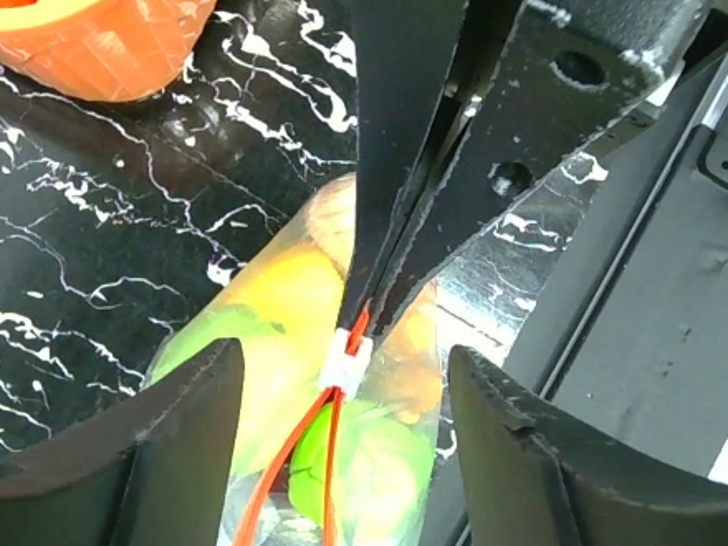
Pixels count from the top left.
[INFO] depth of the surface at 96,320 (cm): 42.0
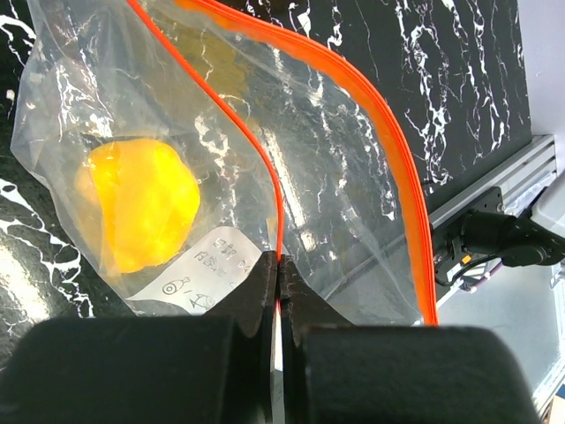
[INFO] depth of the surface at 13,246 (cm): 25.1
